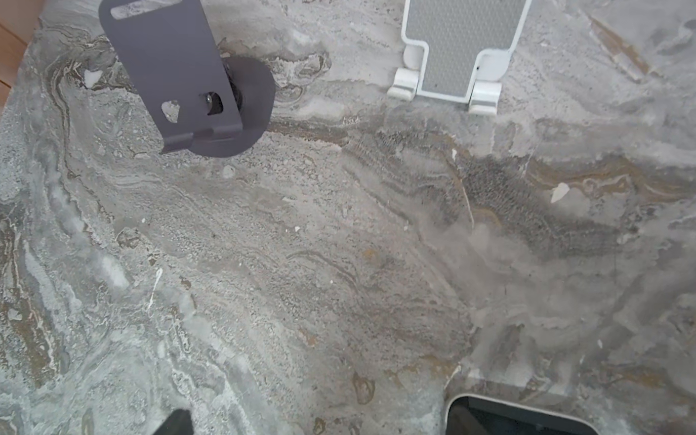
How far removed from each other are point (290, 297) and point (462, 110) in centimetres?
16.2

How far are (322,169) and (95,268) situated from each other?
0.627 feet

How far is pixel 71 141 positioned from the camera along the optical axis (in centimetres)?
28.5

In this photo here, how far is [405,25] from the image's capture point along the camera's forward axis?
216 mm

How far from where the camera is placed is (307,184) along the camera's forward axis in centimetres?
23.7

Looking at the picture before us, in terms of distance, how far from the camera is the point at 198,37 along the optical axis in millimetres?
188

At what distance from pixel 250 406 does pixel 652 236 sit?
0.245 m

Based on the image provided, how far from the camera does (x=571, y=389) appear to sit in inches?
7.21

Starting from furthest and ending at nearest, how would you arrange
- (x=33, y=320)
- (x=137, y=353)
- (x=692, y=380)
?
(x=33, y=320), (x=137, y=353), (x=692, y=380)

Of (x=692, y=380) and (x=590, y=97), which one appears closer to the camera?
(x=692, y=380)

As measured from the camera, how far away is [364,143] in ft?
0.785

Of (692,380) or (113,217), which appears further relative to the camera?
(113,217)

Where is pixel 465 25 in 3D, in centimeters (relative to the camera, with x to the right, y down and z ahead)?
(6.6, -10.2, 20.6)

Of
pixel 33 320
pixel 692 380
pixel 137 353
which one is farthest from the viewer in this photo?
pixel 33 320

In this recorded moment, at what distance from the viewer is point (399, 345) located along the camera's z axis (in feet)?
0.658

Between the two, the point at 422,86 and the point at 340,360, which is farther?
the point at 422,86

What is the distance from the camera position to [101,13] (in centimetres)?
17.9

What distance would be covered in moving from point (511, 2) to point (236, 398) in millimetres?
265

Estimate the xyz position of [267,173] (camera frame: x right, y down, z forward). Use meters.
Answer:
(-0.060, -0.029, 0.245)

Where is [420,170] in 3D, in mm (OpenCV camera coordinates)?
(46, -28, 228)

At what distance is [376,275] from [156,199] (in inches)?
7.04

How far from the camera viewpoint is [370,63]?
25.5 cm

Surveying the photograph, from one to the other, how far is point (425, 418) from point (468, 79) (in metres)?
0.190
